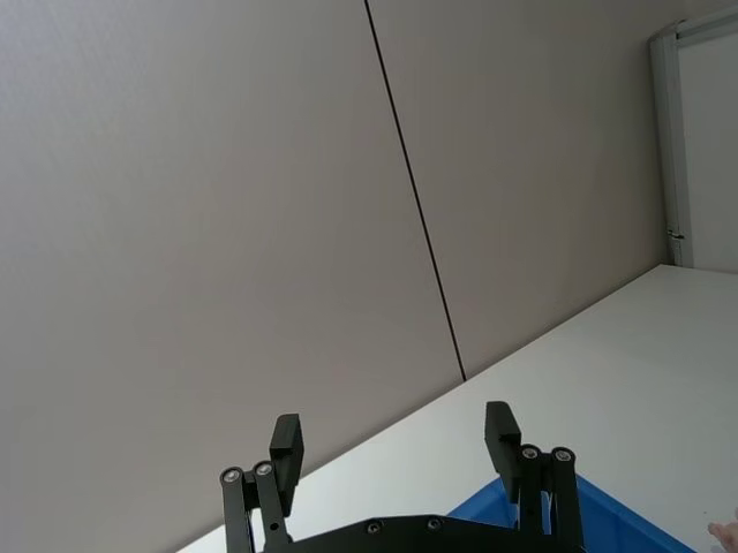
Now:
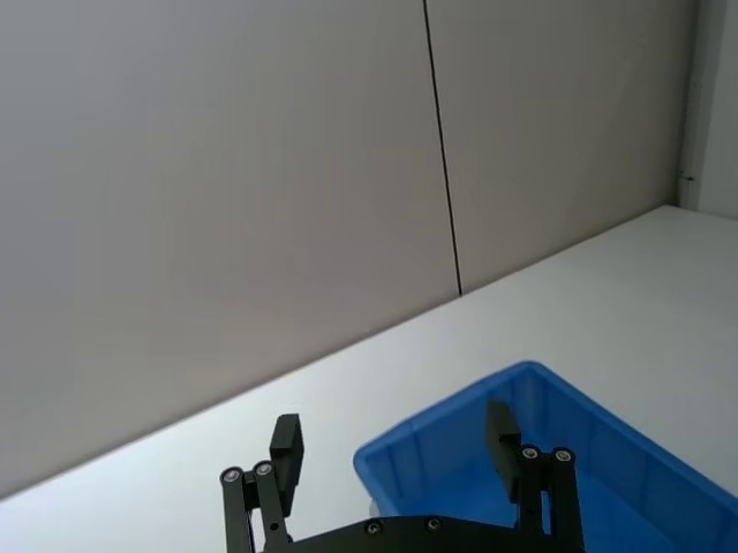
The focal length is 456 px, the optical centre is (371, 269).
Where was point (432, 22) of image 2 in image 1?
[404, 121]
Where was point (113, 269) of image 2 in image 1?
[101, 392]
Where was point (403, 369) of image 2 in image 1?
[410, 469]
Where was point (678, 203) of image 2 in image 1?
[673, 262]
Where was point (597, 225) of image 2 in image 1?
[595, 291]
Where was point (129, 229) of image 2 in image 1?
[117, 350]
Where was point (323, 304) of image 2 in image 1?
[322, 405]
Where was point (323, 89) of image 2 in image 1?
[303, 193]
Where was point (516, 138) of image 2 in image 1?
[499, 218]
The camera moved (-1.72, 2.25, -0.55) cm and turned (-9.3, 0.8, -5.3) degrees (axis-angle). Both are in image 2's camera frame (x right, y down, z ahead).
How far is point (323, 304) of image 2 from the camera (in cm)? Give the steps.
In image 1: (322, 405)
Lens distortion: small
Corrected for the turn = (322, 405) rotated by (9.3, -0.8, 5.3) degrees = (309, 323)
Parallax in y = 323 - 304 = 19 px
Pixels from centre = 323 - 269 = 54 px
Depth = (focal length · move down - pixels from centre · move ahead) / parallax = (456 · 2.25 - 54 · (-0.55)) / 19 = (1026 - (-29.7)) / 19 = 1055.7 / 19 = 55.6 cm
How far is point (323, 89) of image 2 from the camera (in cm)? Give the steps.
In image 1: (303, 193)
Lens distortion: small
Corrected for the turn = (303, 193) rotated by (9.3, -0.8, 5.3) degrees = (305, 107)
Parallax in x = 305 - 323 = -18 px
Pixels from centre = 305 - 371 = -66 px
Depth = (focal length · move right - pixels from centre · move ahead) / parallax = (456 · (-1.72) - (-66) · (-0.55)) / (-18) = (-784.32 - 36.3) / (-18) = -820.62 / (-18) = 45.6 cm
